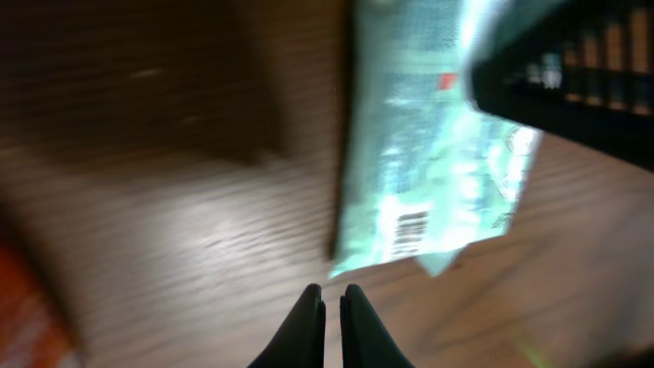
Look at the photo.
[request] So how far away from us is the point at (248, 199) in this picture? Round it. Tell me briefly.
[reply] Approximately 12 cm.
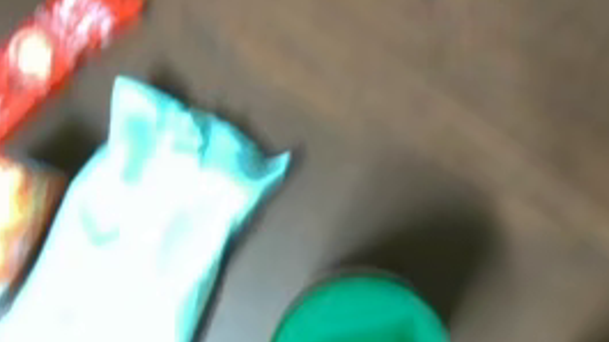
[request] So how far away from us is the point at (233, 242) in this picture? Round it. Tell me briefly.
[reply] Approximately 35 cm.
